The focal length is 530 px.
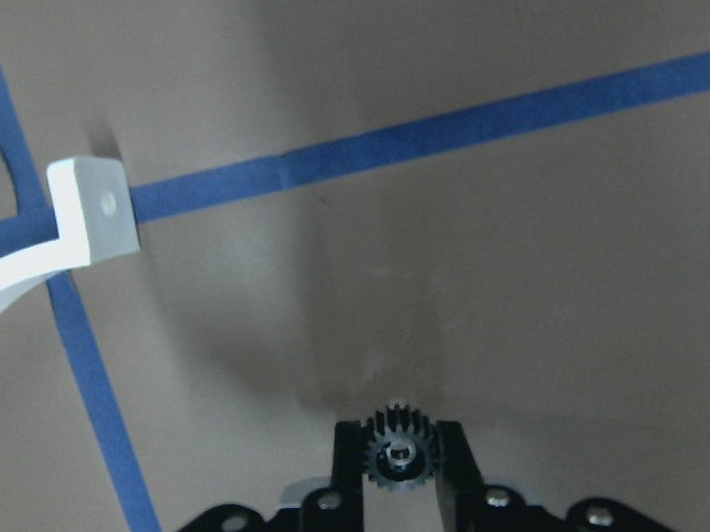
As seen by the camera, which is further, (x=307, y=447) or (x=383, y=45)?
(x=307, y=447)

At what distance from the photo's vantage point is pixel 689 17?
139 millimetres

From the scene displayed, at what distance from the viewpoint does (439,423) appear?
6.09 inches

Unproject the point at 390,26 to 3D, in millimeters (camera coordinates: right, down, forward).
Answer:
(9, -63, 139)

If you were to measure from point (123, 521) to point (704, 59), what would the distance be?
0.218 meters

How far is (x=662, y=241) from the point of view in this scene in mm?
152

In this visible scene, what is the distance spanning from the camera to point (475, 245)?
0.497 ft

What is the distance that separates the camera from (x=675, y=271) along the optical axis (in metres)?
0.154

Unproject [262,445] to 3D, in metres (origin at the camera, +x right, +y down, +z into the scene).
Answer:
(-0.029, 0.055, 0.164)

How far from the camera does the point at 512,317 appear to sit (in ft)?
0.512

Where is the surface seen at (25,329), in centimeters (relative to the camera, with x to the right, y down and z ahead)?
(-9.7, 1.9, 15.6)

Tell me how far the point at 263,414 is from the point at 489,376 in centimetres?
6.9

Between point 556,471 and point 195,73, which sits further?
point 556,471

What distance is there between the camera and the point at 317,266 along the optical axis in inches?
6.01

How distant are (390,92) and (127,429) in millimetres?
126

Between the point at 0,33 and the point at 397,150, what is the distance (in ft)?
0.358

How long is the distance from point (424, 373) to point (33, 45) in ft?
0.461

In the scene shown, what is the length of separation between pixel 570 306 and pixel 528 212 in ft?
0.102

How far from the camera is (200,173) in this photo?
0.147 m

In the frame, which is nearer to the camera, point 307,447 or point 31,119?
point 31,119

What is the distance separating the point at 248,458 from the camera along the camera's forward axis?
0.541ft
